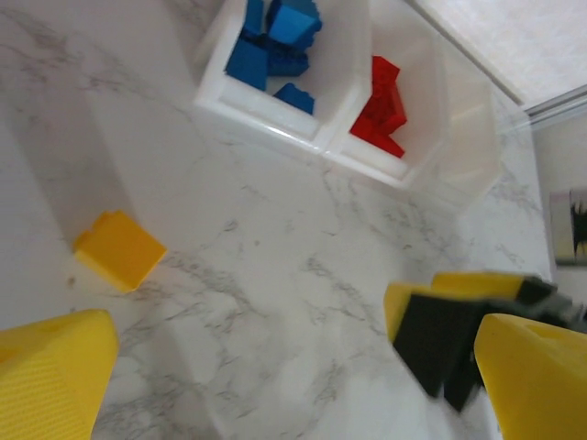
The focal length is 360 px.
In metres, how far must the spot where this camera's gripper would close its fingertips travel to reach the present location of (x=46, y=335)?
0.057

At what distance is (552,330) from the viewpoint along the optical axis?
8.3 centimetres

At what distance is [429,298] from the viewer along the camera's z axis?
190mm

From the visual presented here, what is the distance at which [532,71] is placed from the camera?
69.6cm

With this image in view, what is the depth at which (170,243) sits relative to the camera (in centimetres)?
25.7

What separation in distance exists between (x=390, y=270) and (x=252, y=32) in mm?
271

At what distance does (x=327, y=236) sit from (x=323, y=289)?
0.051m

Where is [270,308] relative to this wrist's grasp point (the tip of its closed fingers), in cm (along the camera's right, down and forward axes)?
(-1.9, 4.4, 19.9)

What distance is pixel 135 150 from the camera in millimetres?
256

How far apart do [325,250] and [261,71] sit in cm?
16.8

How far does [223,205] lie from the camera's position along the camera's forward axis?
289 mm

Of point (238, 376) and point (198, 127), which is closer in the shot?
point (238, 376)

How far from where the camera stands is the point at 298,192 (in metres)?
0.338

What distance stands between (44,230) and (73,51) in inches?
5.00

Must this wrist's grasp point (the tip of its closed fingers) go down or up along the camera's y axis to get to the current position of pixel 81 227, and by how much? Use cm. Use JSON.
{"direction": "up", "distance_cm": 2.4}

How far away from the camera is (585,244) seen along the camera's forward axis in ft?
0.554

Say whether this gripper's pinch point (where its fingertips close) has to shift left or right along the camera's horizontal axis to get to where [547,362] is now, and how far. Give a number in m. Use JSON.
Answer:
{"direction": "right", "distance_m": 0.051}

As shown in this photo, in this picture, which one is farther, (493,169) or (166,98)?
(493,169)

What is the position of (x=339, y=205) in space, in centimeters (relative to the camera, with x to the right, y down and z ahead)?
(4.8, -1.3, 36.6)

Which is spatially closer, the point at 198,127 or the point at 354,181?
the point at 198,127

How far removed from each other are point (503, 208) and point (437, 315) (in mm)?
493

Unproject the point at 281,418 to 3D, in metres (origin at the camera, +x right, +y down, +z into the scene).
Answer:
(-0.009, 0.156, 0.278)

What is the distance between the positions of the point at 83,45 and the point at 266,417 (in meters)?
0.303

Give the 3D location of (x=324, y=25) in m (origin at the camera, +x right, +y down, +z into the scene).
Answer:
(0.032, -0.191, 0.353)

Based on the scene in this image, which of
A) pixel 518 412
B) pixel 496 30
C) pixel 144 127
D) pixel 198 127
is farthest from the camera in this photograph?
pixel 496 30

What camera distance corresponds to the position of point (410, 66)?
41.7 cm

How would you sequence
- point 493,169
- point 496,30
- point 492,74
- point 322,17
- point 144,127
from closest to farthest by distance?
point 144,127 → point 322,17 → point 493,169 → point 496,30 → point 492,74
